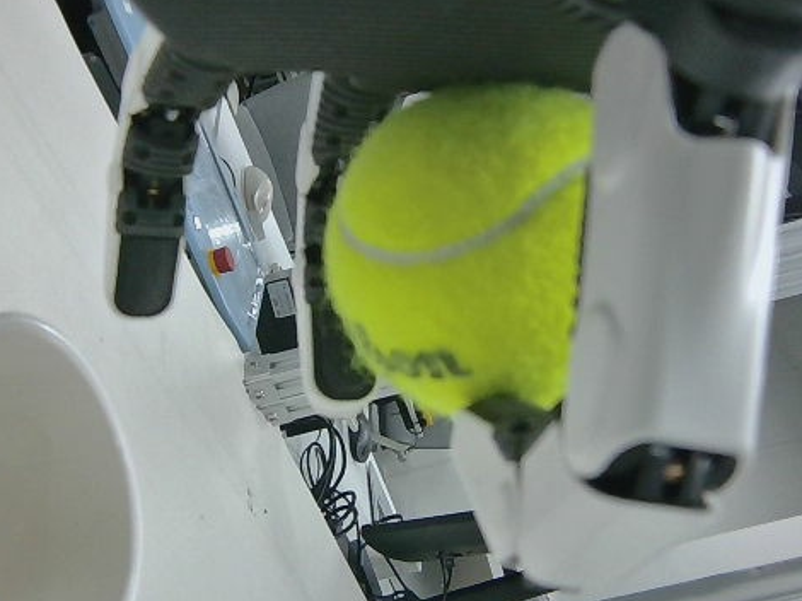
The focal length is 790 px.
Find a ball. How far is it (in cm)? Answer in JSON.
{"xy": [454, 221], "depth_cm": 11.0}
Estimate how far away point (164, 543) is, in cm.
47.5
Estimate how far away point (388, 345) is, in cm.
11.8
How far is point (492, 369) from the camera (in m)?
0.113
